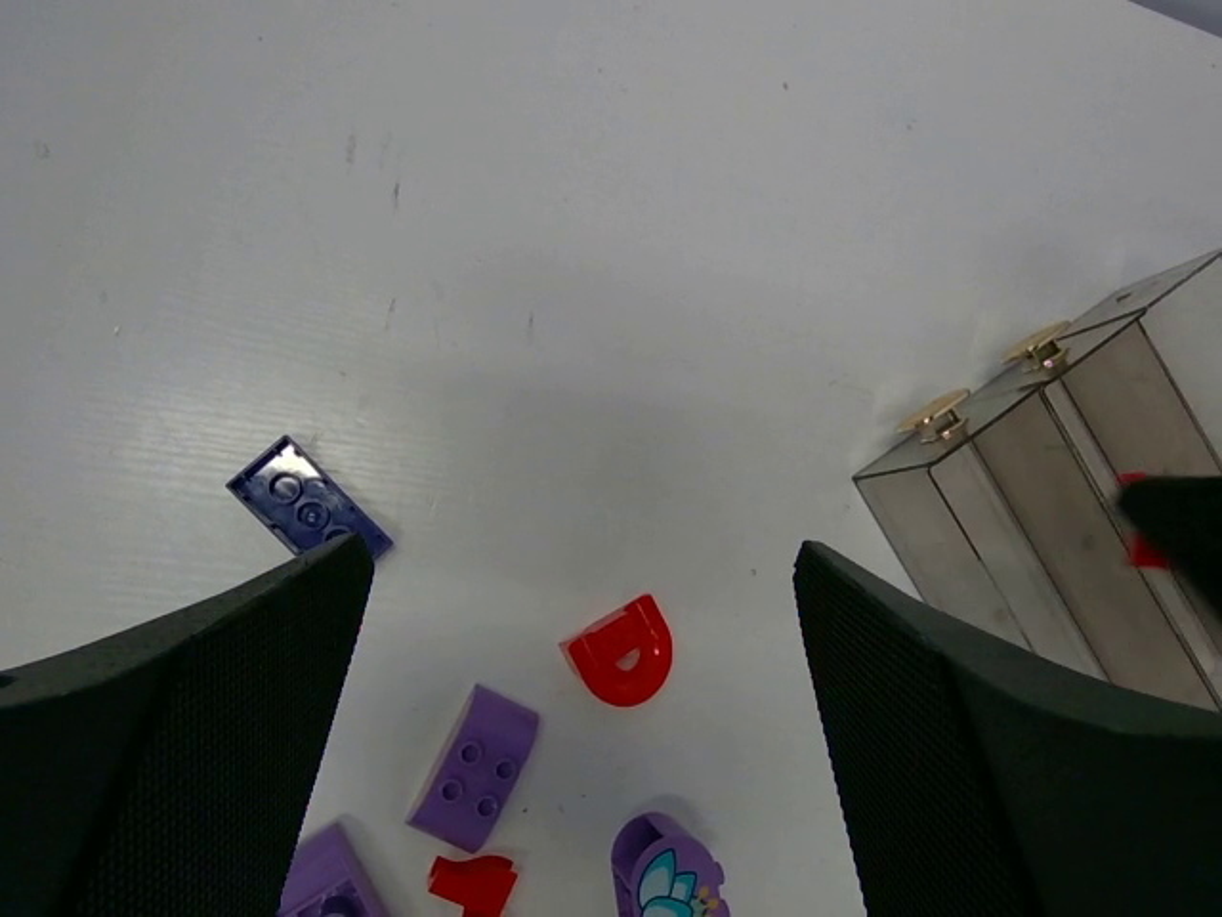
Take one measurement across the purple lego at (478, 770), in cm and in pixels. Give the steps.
Physical span ≈ 3.3 cm
Edges: (443, 753), (513, 788)
Span in pixels = sqrt((513 - 443)^2 + (788 - 753)^2) = 78 px
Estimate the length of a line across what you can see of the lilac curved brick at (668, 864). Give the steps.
Physical span ≈ 4.6 cm
Edges: (611, 864), (718, 864)
Span in pixels = 718 - 611 = 107 px
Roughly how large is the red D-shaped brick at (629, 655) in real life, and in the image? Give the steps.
Physical span ≈ 4.6 cm
Edges: (584, 683), (669, 631)
Span in pixels = sqrt((669 - 584)^2 + (683 - 631)^2) = 100 px
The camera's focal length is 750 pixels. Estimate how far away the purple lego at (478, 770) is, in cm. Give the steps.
Distance = focal length * physical span / span in pixels = 750 * 3.3 / 78 = 31.7 cm
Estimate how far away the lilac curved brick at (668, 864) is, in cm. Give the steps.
Distance = focal length * physical span / span in pixels = 750 * 4.6 / 107 = 32.2 cm
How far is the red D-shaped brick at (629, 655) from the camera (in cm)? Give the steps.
Distance = focal length * physical span / span in pixels = 750 * 4.6 / 100 = 34.5 cm
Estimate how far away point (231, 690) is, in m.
0.10
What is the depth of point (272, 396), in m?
0.32
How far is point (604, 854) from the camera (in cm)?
33.0
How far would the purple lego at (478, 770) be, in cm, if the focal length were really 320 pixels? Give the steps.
Distance = focal length * physical span / span in pixels = 320 * 3.3 / 78 = 13.5 cm
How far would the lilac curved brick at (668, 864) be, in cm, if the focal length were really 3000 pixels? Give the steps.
Distance = focal length * physical span / span in pixels = 3000 * 4.6 / 107 = 129.0 cm
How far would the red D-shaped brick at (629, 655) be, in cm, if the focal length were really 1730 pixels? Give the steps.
Distance = focal length * physical span / span in pixels = 1730 * 4.6 / 100 = 79.6 cm
